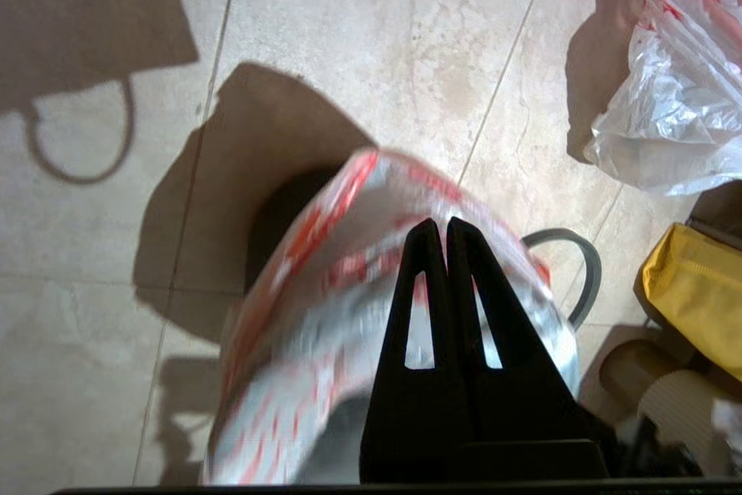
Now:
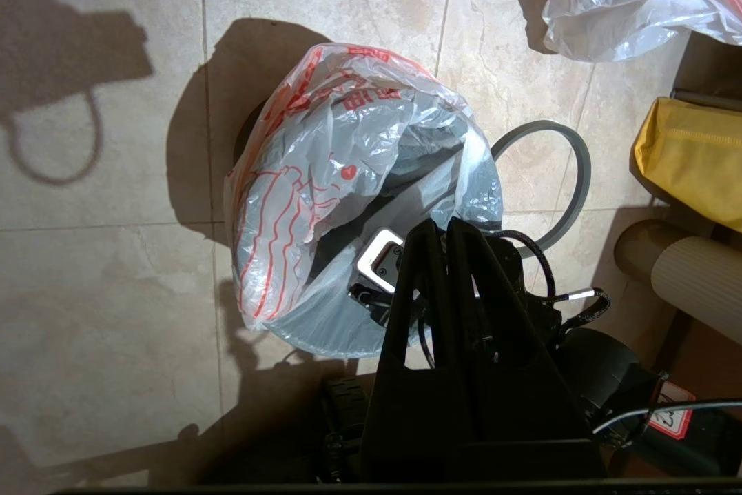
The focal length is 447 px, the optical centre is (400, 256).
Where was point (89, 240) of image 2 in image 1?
[1, 291]
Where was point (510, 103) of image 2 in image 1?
[534, 206]
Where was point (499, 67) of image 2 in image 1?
[532, 168]
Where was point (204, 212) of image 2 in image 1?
[163, 276]
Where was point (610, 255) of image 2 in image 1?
[596, 370]
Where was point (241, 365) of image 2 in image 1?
[169, 455]
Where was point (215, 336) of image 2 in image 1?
[143, 419]
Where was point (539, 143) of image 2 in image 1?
[554, 251]
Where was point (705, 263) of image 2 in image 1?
[698, 405]
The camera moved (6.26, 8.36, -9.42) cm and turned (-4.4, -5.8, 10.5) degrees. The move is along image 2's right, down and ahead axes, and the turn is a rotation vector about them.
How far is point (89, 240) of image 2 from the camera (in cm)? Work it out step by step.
Same point in image 1: (1, 291)
Lens distortion: small
Corrected for the turn = (1, 291) rotated by (4.4, 5.8, -10.5) degrees = (87, 317)
Shift in y = 317 - 240 = 77 px
Pixels from centre = 317 - 256 = 61 px
Depth = (focal length · move down - pixels from centre · move ahead) / shift = (447 · 8.36 - 61 · (-9.42)) / 77 = (3736.92 - (-574.62)) / 77 = 4311.54 / 77 = 56.0 cm
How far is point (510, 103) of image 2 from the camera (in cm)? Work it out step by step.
Same point in image 1: (534, 206)
Lens distortion: small
Corrected for the turn = (534, 206) rotated by (4.4, 5.8, -10.5) degrees = (572, 139)
Shift in x = 572 - 510 = 62 px
Pixels from centre = 572 - 400 = 172 px
Depth = (focal length · move right - pixels from centre · move ahead) / shift = (447 · 6.26 - 172 · (-9.42)) / 62 = (2798.22 - (-1620.24)) / 62 = 4418.46 / 62 = 71.3 cm
